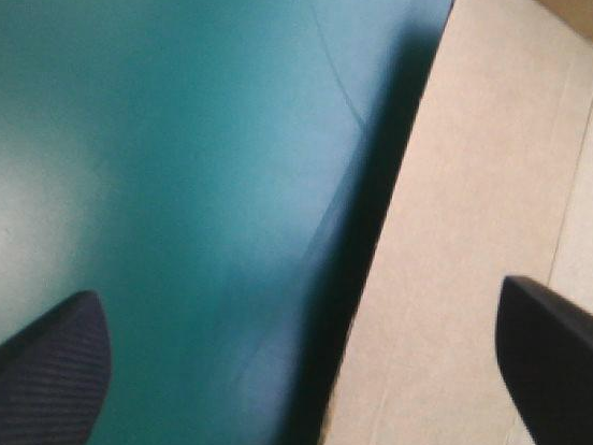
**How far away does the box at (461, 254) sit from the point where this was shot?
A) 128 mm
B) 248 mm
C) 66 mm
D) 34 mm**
B

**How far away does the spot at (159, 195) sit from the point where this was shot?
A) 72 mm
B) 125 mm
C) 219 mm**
C

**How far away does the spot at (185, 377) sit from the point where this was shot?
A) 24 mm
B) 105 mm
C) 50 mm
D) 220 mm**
D

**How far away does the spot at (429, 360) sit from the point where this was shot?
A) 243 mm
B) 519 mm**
A

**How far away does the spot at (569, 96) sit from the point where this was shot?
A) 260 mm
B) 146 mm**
A

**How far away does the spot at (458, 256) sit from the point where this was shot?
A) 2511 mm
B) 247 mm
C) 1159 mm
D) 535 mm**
B

